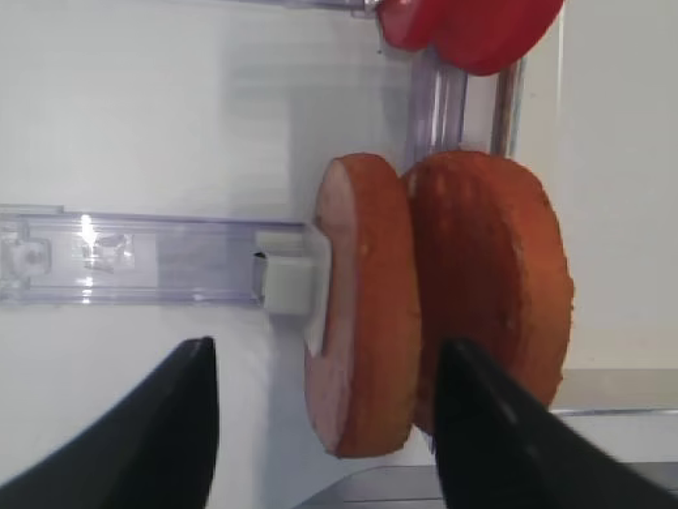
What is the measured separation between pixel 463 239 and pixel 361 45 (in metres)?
0.096

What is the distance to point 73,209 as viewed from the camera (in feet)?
0.766

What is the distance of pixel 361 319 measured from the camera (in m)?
0.160

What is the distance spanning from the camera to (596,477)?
0.076m

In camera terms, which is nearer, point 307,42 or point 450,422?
point 450,422

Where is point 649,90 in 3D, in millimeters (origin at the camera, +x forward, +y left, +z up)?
(265, -128, 68)

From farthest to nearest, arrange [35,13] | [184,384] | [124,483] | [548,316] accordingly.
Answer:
[35,13], [548,316], [184,384], [124,483]

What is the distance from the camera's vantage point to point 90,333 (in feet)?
0.799

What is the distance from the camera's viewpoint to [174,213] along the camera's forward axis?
9.46 inches

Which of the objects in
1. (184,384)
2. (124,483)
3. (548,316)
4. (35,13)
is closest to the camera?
(124,483)

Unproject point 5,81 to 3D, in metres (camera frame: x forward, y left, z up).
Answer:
(0.221, 0.117, 0.061)

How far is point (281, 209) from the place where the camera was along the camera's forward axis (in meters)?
0.248

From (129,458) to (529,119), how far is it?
222 millimetres

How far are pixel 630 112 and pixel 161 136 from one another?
18.9 cm

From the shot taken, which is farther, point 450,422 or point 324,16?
point 324,16

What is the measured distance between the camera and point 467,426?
10.1 centimetres

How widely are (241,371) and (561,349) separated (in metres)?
0.131

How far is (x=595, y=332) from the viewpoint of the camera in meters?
0.285

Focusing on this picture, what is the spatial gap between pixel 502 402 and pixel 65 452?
5.8cm

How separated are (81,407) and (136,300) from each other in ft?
0.153

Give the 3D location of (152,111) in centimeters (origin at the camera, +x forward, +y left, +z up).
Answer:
(23.2, 6.9, 5.3)

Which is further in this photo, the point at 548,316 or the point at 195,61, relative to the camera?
the point at 195,61

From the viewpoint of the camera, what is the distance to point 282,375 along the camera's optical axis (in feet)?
0.856
